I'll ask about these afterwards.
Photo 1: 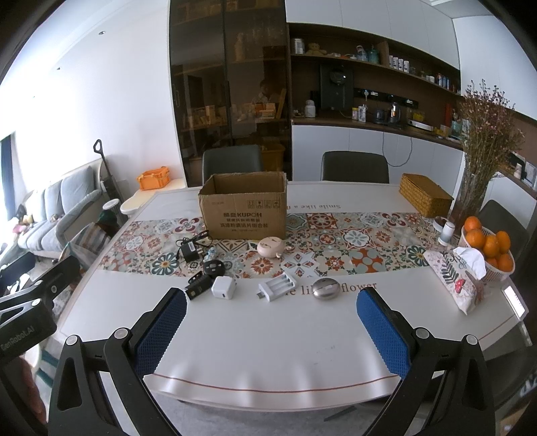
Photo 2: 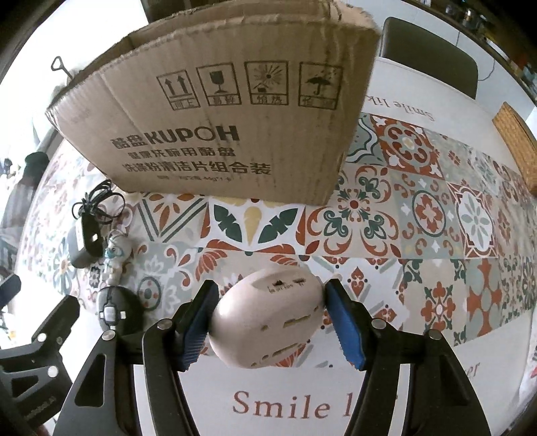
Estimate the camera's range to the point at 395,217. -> 17.4 cm
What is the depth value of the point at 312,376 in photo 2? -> 13.2 cm
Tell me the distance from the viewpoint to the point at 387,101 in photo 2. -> 24.5 cm
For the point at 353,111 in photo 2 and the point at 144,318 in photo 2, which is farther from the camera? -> the point at 144,318 in photo 2
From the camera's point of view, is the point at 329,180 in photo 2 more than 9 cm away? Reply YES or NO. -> YES
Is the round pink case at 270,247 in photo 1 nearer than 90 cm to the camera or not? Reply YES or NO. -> YES
